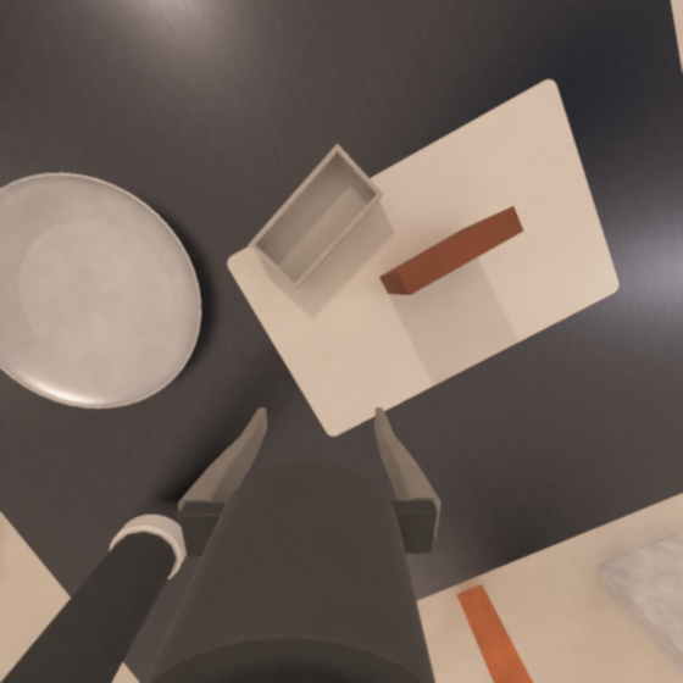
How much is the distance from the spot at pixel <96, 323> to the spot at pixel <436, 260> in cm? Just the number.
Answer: 37
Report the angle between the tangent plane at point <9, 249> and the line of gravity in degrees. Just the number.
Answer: 69
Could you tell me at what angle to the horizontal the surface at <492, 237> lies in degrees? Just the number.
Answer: 0
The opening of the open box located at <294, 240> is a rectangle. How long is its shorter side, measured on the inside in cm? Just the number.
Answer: 6
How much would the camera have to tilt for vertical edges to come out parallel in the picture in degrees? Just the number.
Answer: 79
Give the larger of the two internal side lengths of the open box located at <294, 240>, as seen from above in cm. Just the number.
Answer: 12
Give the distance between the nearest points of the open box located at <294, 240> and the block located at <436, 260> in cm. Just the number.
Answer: 6
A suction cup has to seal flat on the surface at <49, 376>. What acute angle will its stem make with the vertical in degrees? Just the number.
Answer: 26
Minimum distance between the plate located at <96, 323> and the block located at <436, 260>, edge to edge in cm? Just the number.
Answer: 20
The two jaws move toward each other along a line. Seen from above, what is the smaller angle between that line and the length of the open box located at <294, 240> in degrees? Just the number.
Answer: 46
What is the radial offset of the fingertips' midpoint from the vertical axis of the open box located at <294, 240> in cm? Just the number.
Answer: 16
